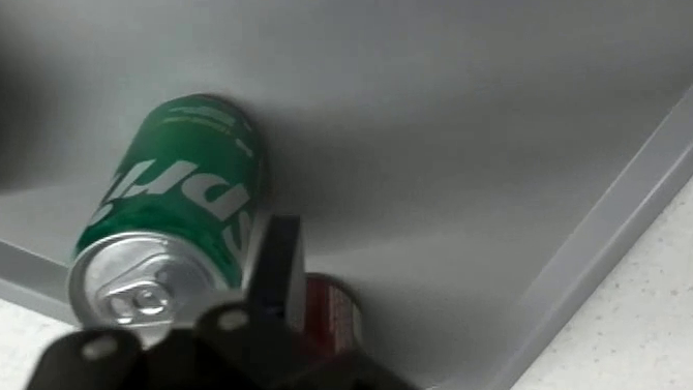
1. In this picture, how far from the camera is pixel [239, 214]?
~0.278 m
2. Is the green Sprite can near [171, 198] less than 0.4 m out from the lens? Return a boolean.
True
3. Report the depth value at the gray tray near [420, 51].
~0.322 m
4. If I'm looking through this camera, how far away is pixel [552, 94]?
~0.333 m
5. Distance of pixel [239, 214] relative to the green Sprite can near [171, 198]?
~0.030 m
